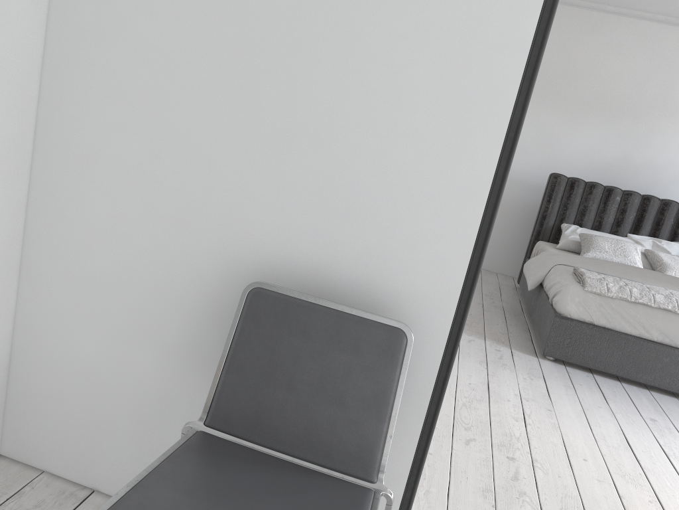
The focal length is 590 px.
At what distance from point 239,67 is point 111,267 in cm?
64

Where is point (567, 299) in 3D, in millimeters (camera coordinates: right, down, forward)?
(1456, 299, 3760)

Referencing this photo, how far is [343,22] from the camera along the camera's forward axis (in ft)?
4.46

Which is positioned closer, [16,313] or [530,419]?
[16,313]

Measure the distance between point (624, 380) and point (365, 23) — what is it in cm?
333

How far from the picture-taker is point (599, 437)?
114 inches

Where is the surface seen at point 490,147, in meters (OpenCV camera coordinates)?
(0.34, -0.24, 1.33)

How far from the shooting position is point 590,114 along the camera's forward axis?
5.84 metres

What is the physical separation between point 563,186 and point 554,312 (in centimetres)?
211

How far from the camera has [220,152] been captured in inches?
58.2

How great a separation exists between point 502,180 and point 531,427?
5.68ft

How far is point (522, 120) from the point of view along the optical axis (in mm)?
1367

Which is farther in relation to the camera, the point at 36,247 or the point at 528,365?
the point at 528,365

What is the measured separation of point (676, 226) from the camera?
5.39 meters

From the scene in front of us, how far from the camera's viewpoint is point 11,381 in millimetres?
1744

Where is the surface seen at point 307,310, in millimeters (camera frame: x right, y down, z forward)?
(-75, 134, 1368)

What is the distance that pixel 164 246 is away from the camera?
1.56 m

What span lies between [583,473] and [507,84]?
75.0 inches

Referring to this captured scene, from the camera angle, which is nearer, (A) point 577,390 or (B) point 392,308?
(B) point 392,308

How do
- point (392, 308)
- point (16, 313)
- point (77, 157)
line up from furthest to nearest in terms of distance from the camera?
point (16, 313), point (77, 157), point (392, 308)

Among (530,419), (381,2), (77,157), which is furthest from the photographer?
(530,419)

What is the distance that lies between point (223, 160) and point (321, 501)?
831 mm

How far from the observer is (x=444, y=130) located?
4.43 ft
